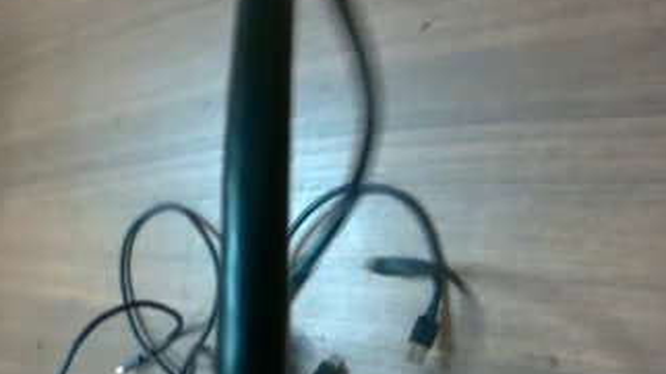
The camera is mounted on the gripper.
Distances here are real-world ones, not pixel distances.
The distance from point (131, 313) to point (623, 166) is forty-three centimetres.
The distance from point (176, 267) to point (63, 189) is twenty centimetres.
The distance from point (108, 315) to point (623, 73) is forty-eight centimetres.
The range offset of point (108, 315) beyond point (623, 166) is twenty-one centimetres.
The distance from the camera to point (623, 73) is forty-three centimetres.
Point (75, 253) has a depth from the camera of sixty-six centimetres.
